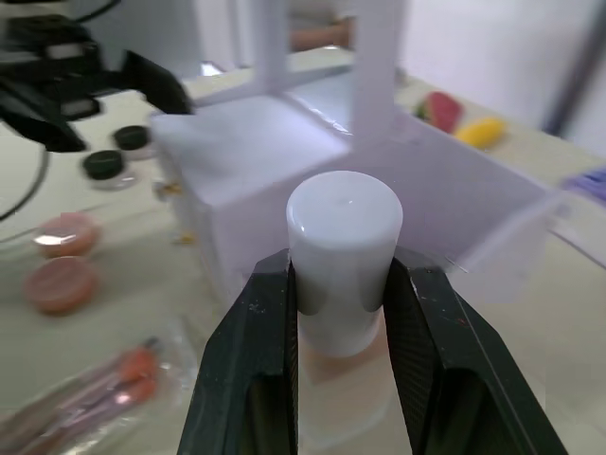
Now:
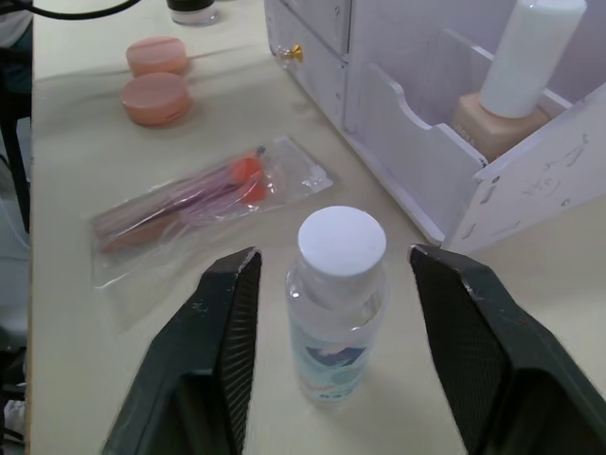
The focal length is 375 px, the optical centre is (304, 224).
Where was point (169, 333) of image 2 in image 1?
on the gripper
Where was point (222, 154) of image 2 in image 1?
[117, 347]
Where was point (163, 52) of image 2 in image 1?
[71, 231]
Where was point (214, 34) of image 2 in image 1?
[125, 201]
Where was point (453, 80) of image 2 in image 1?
hidden
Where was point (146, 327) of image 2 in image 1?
out of view
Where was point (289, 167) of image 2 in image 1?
[178, 356]
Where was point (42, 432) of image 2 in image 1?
out of view
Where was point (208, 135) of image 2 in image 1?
[107, 323]
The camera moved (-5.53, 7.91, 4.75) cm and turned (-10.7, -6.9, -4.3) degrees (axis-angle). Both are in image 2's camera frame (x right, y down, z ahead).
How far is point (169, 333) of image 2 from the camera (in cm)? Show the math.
Match in image 1: it moves with the camera, so can't triangulate
Depth ~ 6.2 cm
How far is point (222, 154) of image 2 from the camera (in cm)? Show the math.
Match in image 1: (117, 347)
Lens distortion: small
Corrected for the turn = (117, 347) rotated by (10.7, 6.9, 4.3) degrees = (171, 258)
Disparity in y = 258 - 154 = 104 px
Pixels from centre = 258 - 224 = 34 px
Depth = (focal length * move down - pixels from centre * move ahead) / disparity = (375 * 7.91 - 34 * 4.75) / 104 = (2966.25 - 161.5) / 104 = 2804.75 / 104 = 27.0 cm
